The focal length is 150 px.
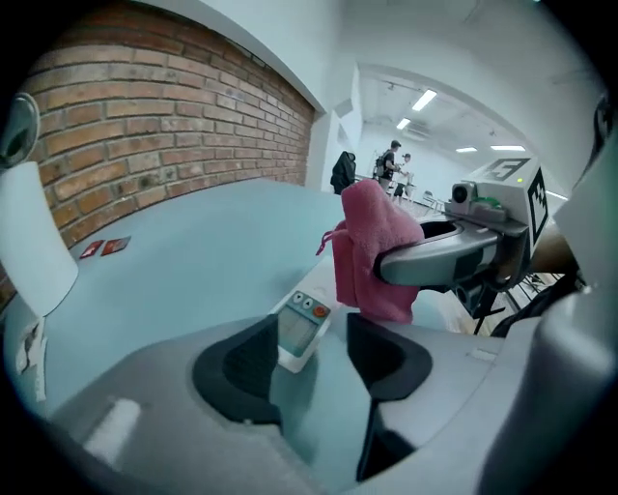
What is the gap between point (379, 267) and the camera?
98mm

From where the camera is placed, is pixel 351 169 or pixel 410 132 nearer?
pixel 351 169

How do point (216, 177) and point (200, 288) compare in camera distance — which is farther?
point (216, 177)

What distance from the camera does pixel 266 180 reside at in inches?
31.13

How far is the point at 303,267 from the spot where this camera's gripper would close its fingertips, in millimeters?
124

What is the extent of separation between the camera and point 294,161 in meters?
1.22

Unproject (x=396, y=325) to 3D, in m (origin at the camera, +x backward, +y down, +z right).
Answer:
(-0.065, 0.043, 0.045)

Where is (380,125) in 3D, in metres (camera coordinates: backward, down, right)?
(-4.157, -4.337, 2.507)

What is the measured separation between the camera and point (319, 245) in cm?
29.3

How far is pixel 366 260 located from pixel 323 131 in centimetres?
169.3

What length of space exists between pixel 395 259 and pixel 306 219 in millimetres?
314

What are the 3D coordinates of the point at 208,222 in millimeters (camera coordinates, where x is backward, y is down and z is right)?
(-296, -49, -243)

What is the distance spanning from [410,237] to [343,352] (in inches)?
5.03

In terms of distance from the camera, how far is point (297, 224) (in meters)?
0.36

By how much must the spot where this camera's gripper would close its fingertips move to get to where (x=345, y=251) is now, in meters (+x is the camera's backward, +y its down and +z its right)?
(-0.005, -0.047, 0.019)

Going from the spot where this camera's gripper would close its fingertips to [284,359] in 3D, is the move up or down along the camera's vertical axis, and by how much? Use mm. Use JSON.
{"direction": "down", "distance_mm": 54}

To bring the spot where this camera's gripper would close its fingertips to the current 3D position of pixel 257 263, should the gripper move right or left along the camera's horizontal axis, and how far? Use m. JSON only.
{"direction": "left", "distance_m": 0.094}

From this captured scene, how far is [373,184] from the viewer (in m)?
0.10

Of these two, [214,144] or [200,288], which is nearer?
[200,288]

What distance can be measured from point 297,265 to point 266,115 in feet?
3.14

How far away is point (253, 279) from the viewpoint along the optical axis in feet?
0.63

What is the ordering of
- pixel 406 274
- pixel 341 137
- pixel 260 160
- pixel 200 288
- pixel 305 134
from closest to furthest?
1. pixel 406 274
2. pixel 200 288
3. pixel 260 160
4. pixel 305 134
5. pixel 341 137

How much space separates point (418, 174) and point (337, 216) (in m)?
5.91

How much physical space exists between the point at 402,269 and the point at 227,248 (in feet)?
0.84

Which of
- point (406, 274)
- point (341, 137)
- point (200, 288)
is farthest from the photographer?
point (341, 137)

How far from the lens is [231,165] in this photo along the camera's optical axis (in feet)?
2.00

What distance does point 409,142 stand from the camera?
401.7 centimetres
